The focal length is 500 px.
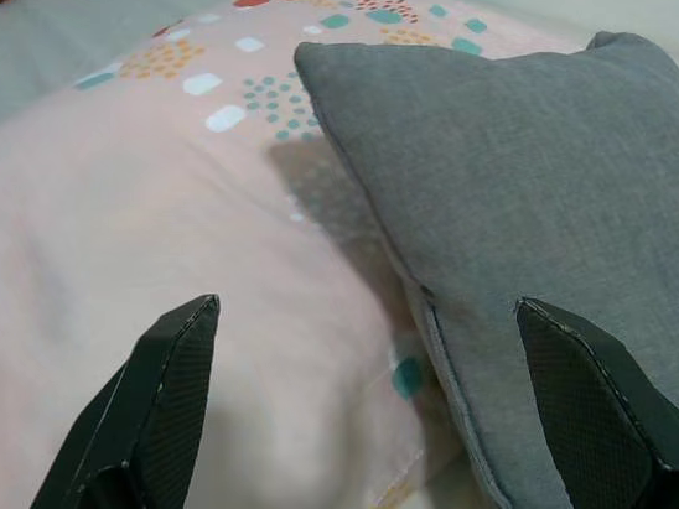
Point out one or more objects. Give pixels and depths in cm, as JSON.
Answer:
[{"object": "pink pillow", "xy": [118, 227], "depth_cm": 25.4}, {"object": "grey pillow", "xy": [528, 164], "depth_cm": 22.6}]

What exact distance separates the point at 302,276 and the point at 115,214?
0.103 meters

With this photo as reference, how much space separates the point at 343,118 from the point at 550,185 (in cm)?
9.7

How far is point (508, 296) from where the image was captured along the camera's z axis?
0.694ft

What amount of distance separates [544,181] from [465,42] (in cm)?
22.5

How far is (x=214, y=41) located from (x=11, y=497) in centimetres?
29.6

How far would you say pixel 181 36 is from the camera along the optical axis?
0.361 m

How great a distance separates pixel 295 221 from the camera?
0.907ft

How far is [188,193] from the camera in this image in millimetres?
272

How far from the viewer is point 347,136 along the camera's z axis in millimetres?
218

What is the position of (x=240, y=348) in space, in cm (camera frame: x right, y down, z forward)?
(-4.5, 4.3, 23.2)

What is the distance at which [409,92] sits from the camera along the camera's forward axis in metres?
0.226

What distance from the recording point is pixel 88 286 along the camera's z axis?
9.22 inches

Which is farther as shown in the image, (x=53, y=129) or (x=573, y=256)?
(x=53, y=129)

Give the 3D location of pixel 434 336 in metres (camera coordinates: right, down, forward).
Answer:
(0.041, 0.035, 0.218)

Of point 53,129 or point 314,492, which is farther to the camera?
point 53,129

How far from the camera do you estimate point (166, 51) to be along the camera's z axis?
1.126 ft
